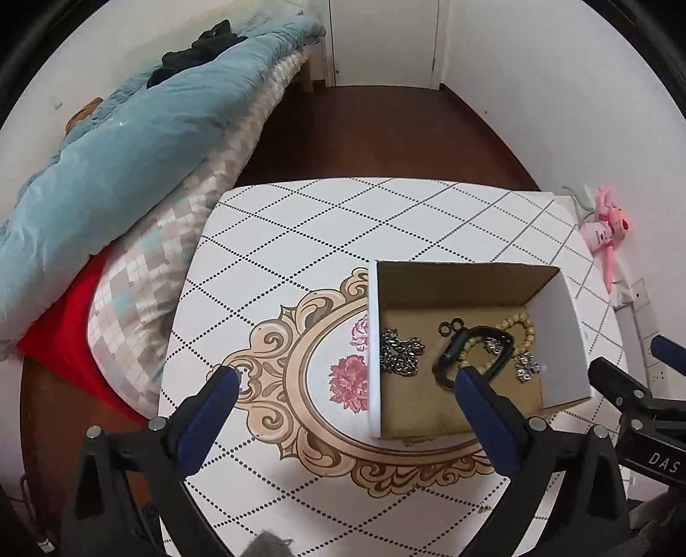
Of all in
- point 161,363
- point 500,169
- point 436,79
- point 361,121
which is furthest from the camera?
point 436,79

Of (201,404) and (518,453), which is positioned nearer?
(518,453)

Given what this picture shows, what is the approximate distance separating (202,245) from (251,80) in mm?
432

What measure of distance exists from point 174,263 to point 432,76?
88.11 inches

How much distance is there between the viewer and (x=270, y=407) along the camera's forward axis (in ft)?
0.650

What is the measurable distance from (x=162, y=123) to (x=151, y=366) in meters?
0.325

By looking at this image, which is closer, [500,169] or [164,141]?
[164,141]

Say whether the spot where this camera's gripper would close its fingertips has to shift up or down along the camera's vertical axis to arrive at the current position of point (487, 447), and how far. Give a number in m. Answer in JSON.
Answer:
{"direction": "down", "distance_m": 0.019}

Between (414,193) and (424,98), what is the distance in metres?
1.810

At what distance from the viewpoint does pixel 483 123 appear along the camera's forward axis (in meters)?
1.168

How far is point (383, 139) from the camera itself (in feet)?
3.748

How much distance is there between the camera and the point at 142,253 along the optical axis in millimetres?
256

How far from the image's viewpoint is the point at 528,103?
0.726 metres

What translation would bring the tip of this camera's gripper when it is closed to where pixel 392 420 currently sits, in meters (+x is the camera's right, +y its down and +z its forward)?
(0.038, 0.068, 0.059)

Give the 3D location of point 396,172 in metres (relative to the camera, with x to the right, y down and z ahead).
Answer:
(0.214, -0.494, 1.002)

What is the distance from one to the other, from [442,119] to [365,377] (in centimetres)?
167.4

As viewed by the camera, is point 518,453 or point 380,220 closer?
point 518,453

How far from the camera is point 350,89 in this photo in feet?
5.116

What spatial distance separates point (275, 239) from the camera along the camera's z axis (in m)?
0.282

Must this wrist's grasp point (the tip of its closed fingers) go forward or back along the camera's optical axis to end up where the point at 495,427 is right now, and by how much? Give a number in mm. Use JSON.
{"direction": "back", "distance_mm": 63}

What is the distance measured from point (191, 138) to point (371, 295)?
359 mm

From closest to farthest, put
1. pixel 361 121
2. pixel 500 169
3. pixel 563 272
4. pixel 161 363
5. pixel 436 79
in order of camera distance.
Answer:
pixel 563 272 < pixel 161 363 < pixel 500 169 < pixel 361 121 < pixel 436 79

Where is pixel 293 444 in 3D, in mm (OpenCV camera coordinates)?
(-41, 123, 183)

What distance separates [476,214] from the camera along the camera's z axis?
294 mm

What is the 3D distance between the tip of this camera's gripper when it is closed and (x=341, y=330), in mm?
99

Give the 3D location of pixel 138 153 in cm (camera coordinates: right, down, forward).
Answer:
(-26.5, -17.7, 22.4)

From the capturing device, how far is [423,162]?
1.043 m
